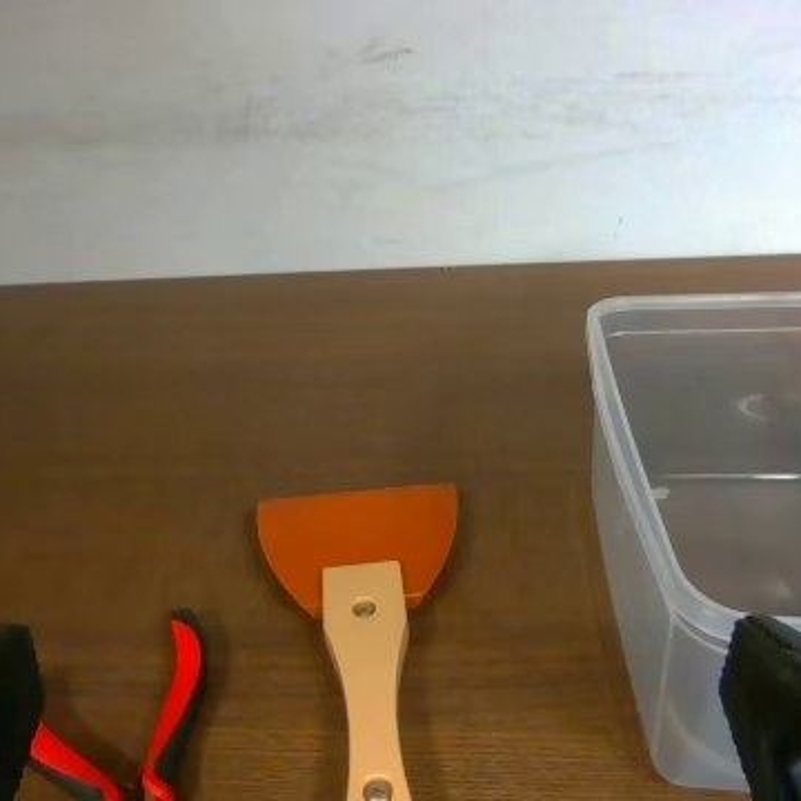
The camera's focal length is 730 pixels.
<question>The pliers at (70, 770), relative to the gripper: left side or right side?
A. right B. left</question>
<answer>B.</answer>
<question>The gripper needs to line up with the container at (777, 512); what side-to-side move does that take?
A. right: 187 mm B. left: 187 mm</question>
<answer>A.</answer>
<question>would 500 mm of forward travel leave the gripper short of the container at (777, 512)
A. Yes B. No</question>
<answer>B.</answer>
<question>How far forward must the end effector still travel before its fingertips draw even with the pliers at (70, 770)?
A. 67 mm B. 96 mm C. 136 mm D. 194 mm</question>
<answer>B.</answer>
